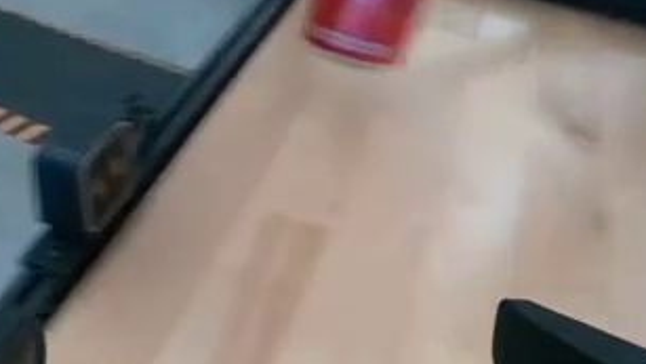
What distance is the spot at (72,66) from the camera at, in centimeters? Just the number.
180.1

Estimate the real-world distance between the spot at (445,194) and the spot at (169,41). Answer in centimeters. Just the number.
169.4

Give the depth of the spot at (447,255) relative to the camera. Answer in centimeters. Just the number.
36.9

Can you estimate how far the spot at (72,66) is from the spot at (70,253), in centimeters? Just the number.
163.2

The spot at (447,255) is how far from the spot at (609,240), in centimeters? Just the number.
9.8

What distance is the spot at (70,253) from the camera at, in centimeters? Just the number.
30.7

